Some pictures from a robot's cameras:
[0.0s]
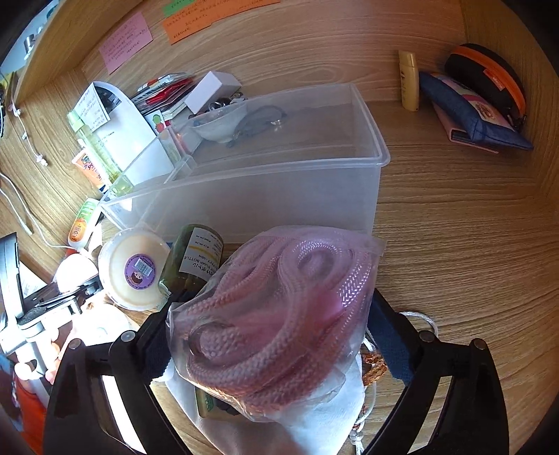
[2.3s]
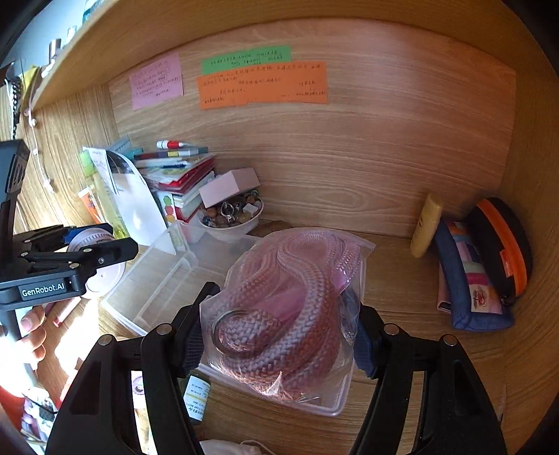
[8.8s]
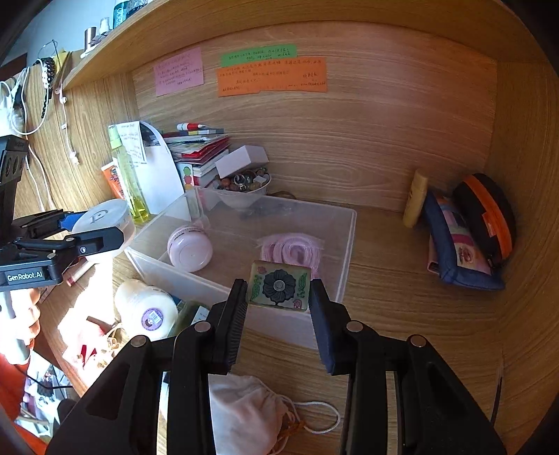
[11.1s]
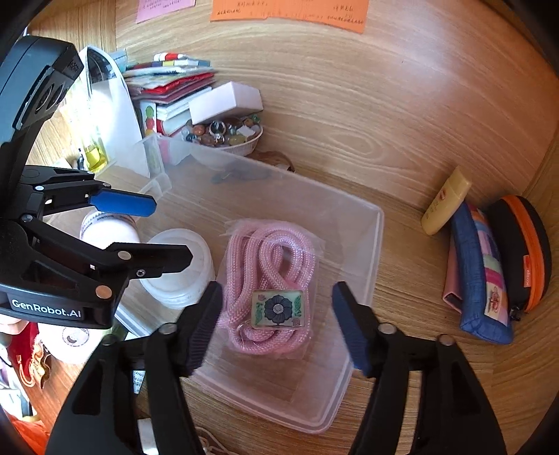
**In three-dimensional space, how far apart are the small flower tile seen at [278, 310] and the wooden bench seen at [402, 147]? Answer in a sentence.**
The 3D distance between the small flower tile seen at [278, 310] and the wooden bench seen at [402, 147] comes to 25.3 cm.

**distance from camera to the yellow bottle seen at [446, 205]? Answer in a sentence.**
From the lens, the yellow bottle seen at [446, 205] is about 20.9 cm away.

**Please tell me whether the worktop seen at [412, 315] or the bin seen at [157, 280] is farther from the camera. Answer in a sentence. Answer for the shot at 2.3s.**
Of the worktop seen at [412, 315] and the bin seen at [157, 280], the more remote from the camera is the bin.

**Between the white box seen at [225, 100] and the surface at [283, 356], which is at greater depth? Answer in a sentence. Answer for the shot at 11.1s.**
Of the white box seen at [225, 100] and the surface at [283, 356], the more distant from the viewpoint is the white box seen at [225, 100].

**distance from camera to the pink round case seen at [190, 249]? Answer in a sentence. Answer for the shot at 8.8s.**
Seen from the camera, the pink round case seen at [190, 249] lies at a depth of 25.8 cm.

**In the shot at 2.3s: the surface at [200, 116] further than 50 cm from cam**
nope

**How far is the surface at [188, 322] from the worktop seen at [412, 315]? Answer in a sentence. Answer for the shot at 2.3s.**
The surface at [188, 322] and the worktop seen at [412, 315] are 26.7 cm apart.

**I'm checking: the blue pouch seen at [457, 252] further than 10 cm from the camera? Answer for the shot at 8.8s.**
yep

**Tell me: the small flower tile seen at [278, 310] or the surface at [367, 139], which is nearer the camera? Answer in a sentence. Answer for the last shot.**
Measured from the camera, the closer of the small flower tile seen at [278, 310] and the surface at [367, 139] is the small flower tile seen at [278, 310].

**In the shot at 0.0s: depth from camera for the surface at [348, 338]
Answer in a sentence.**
Relative to the camera, the surface at [348, 338] sits at a depth of 6.9 cm.

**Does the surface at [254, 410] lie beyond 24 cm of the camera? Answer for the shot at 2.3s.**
nope

